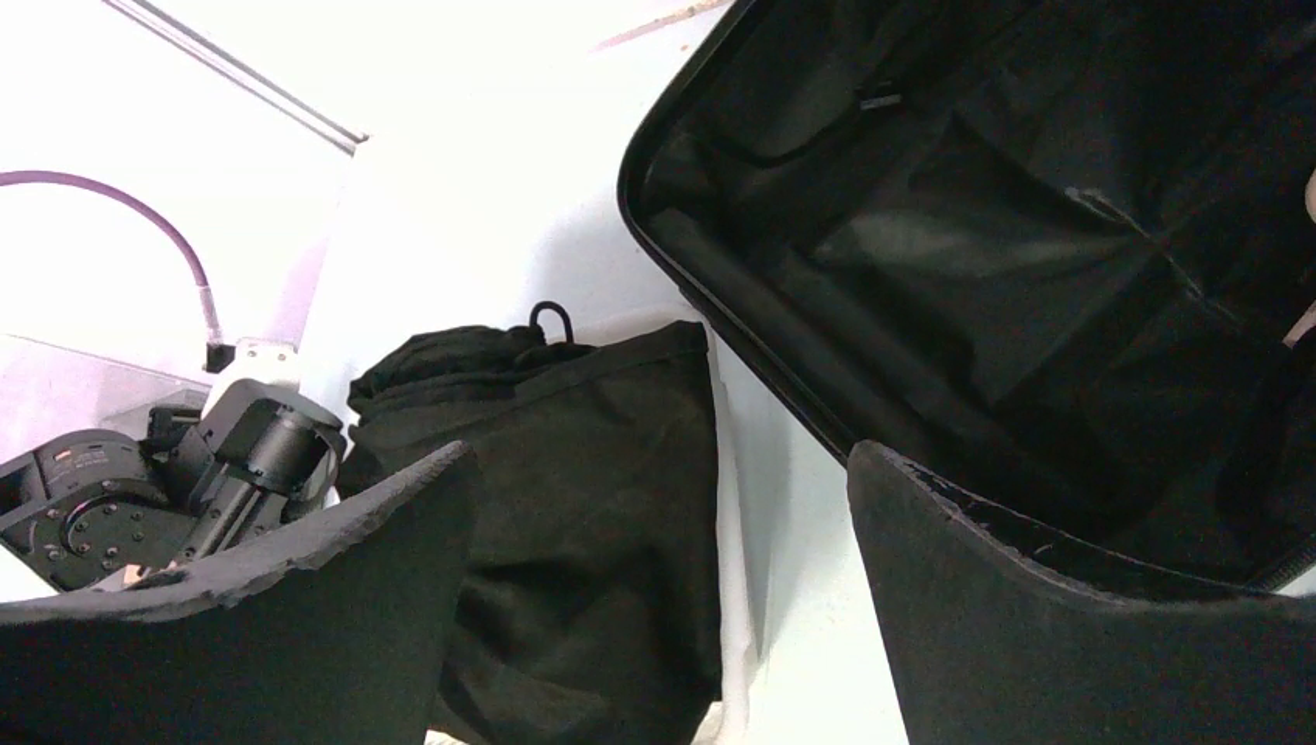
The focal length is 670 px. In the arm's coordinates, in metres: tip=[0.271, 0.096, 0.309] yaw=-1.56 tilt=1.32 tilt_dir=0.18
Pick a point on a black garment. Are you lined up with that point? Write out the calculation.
Black garment: pixel (582, 663)
Spot straight below the gripper: (939, 565)
Gap right in the image ~ -0.160 m
Gap up in the image ~ -0.049 m
Image right, in the arm's axes = (cos(yaw), sin(yaw)) = (cos(-1.56), sin(-1.56)) = (0.011, -1.000)
Image up, in the arm's axes = (-sin(yaw), cos(yaw)) = (1.000, 0.011)
Move = gap right * image right + gap up * image up = -0.160 * (0.011, -1.000) + (-0.049) * (1.000, 0.011) = (-0.051, 0.159) m
Goal = tip + move = (0.271, 0.096) + (-0.051, 0.159) = (0.220, 0.255) m
Distance to move = sqrt((-0.051)**2 + 0.159**2) = 0.167 m
Lined up (within 0.02 m)? 0.167 >= 0.02, so no
